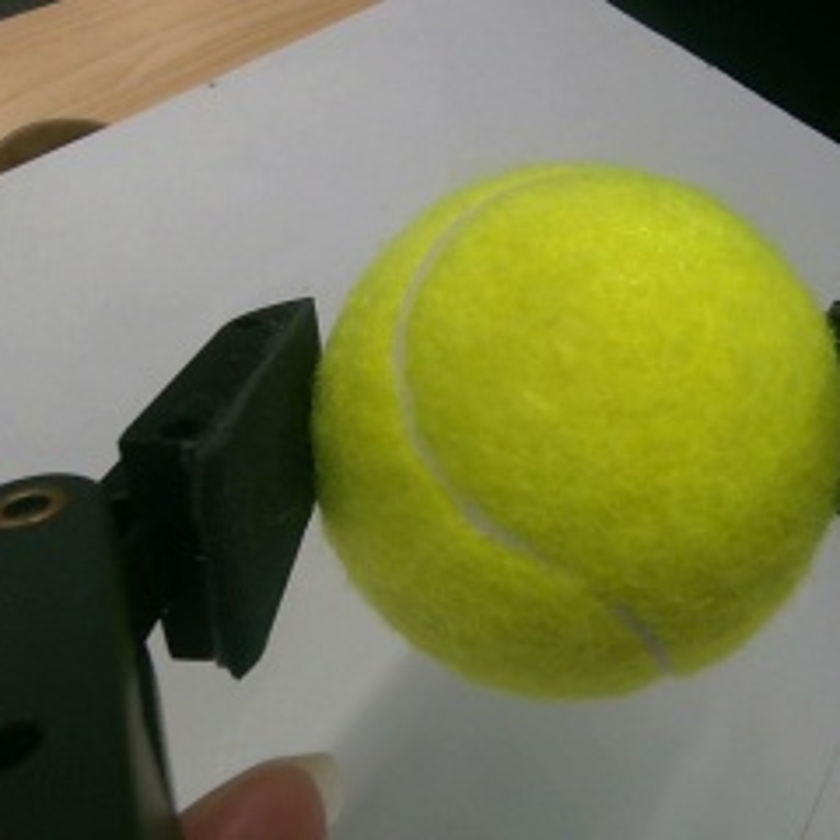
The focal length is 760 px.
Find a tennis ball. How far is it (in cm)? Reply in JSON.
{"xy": [579, 390], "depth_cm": 8.6}
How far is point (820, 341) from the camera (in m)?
0.10
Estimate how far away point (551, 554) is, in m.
0.09
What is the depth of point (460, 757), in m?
0.18
